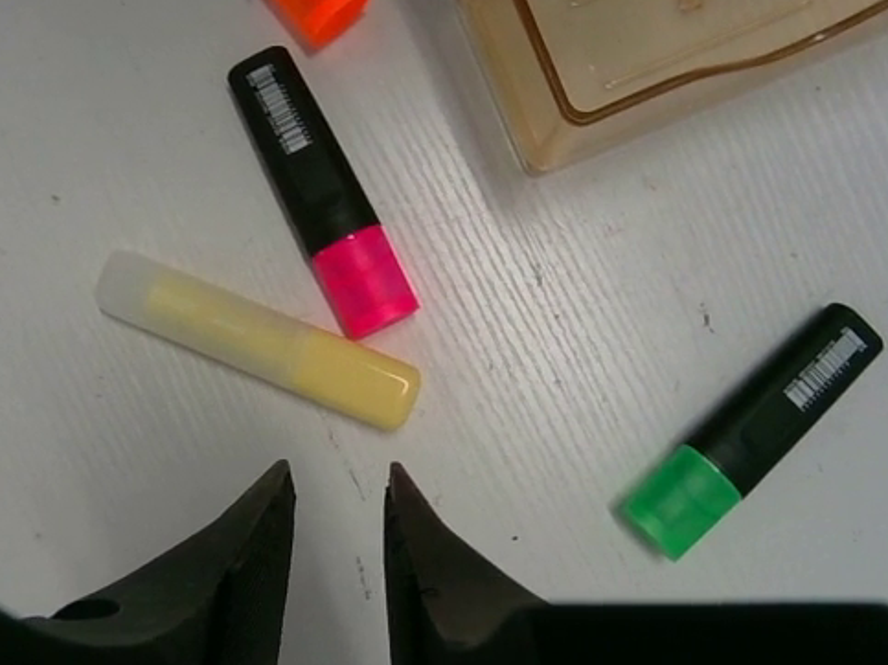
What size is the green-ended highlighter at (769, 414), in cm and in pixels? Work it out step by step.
Real size ≈ 10.5 cm
Edge pixels: (646, 536), (865, 321)
Size in the image = sqrt((865 - 646)^2 + (536 - 321)^2) = 307 px
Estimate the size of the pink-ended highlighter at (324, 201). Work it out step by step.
Real size ≈ 10.5 cm
Edge pixels: (255, 55), (384, 325)
Size in the image = sqrt((384 - 255)^2 + (325 - 55)^2) = 299 px
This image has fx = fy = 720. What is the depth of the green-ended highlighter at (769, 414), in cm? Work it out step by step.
Depth = focal length * real size / size in the image = 720 * 10.5 / 307 = 24.6 cm
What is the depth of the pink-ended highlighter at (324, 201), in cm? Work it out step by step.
Depth = focal length * real size / size in the image = 720 * 10.5 / 299 = 25.3 cm
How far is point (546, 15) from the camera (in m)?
0.255
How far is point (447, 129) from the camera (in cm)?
25.7
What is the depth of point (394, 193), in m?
0.258
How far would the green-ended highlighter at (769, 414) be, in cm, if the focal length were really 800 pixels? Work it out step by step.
Depth = focal length * real size / size in the image = 800 * 10.5 / 307 = 27.4 cm
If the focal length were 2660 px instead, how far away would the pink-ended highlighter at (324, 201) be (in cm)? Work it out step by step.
Depth = focal length * real size / size in the image = 2660 * 10.5 / 299 = 93.4 cm
